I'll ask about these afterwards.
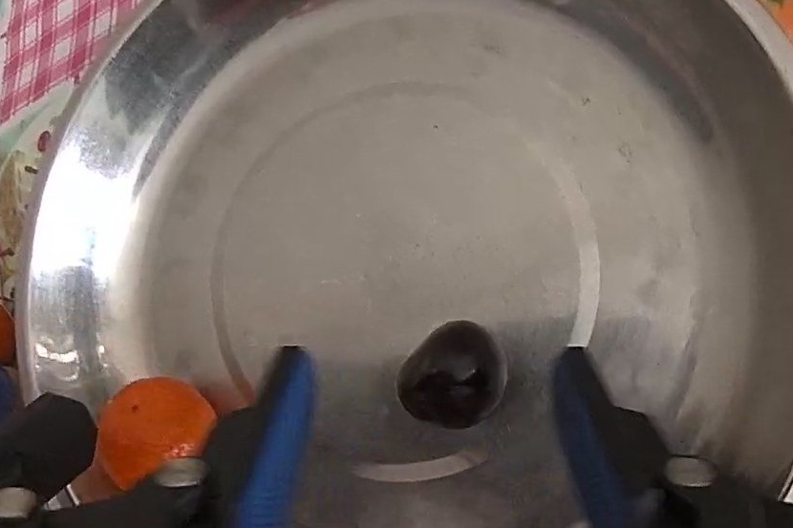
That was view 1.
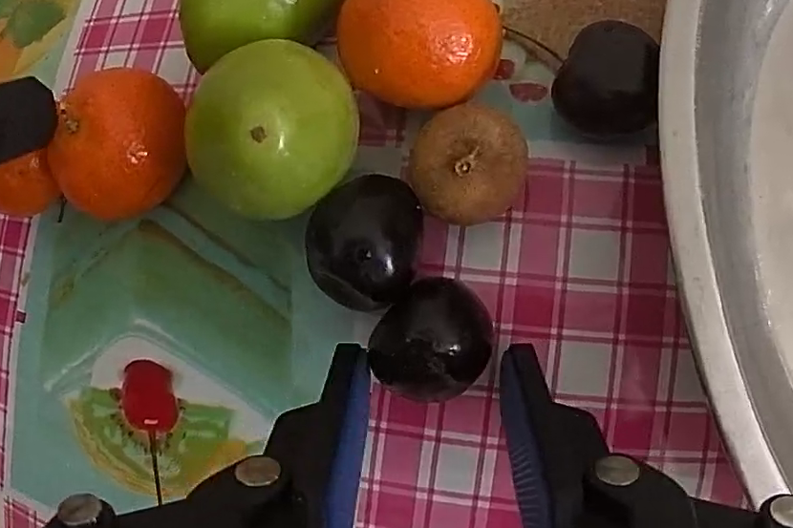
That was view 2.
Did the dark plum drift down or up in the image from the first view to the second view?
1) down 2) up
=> 2
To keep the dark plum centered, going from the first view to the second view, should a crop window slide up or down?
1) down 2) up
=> 2
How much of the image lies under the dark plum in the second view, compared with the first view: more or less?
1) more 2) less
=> 1
